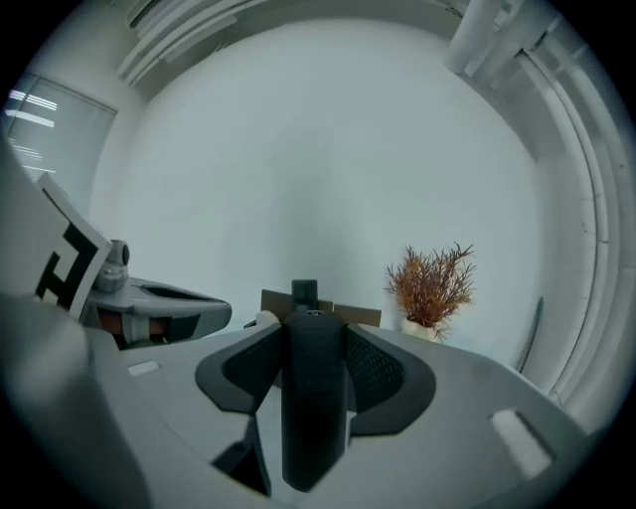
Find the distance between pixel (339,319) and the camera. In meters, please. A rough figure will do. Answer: Approximately 0.11 m.
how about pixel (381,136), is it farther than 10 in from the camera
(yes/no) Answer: yes
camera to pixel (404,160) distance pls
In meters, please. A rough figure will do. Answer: It's 0.40 m away.
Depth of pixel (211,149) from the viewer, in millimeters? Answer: Close to 499 mm.
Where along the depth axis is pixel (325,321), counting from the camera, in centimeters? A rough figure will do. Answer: Somewhere near 11 cm.
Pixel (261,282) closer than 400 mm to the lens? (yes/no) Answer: no
